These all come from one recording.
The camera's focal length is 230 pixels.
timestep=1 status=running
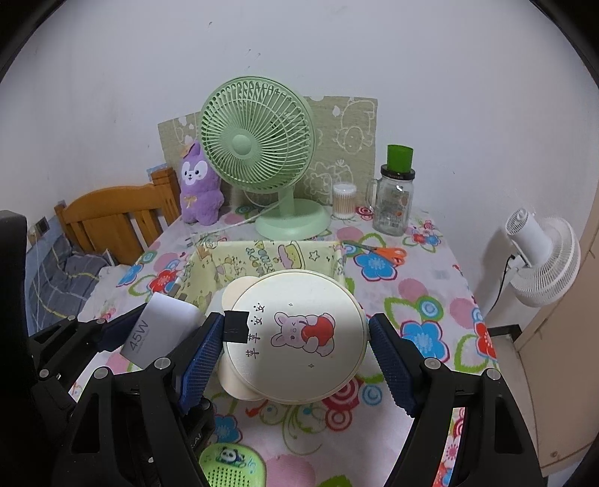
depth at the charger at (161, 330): 12.5 centimeters
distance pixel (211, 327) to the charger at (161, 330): 5.5 centimeters
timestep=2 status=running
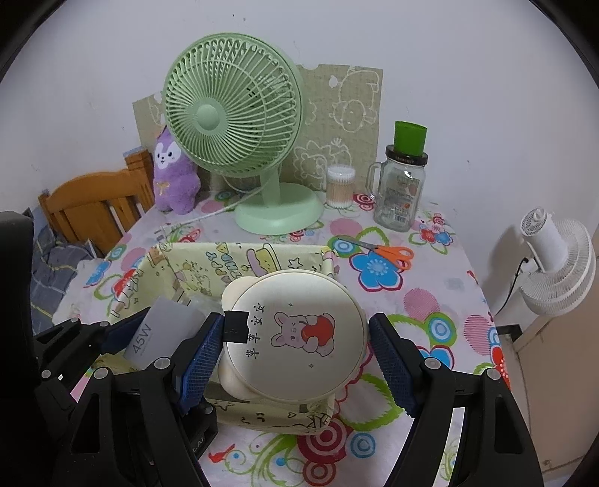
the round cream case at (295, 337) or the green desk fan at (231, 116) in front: The round cream case
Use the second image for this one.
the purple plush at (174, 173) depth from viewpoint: 41.6 centimeters
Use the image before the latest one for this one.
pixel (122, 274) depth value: 52.5 centimeters
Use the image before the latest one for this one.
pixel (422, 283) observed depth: 35.3 centimeters
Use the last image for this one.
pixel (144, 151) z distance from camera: 45.6 centimeters
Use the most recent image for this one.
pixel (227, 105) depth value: 21.4 centimeters
